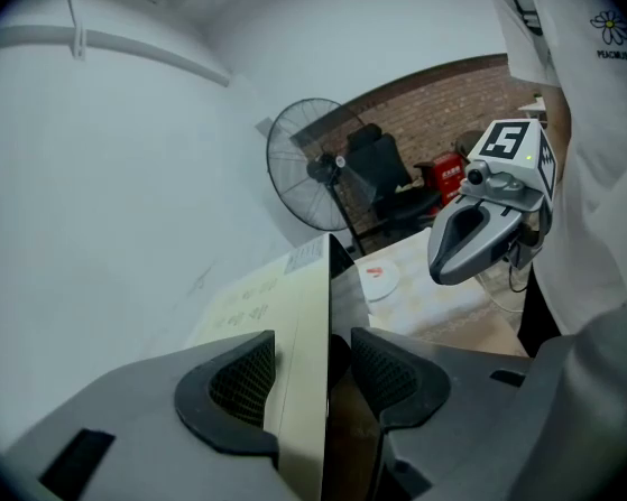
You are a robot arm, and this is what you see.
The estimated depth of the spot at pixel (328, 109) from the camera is 77.2 centimetres.
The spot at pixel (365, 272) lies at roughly 50.8 centimetres from the camera.
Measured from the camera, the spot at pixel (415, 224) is 125.5 centimetres away.
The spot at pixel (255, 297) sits 13.9 centimetres from the camera.
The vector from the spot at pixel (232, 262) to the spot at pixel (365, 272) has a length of 41.7 centimetres.
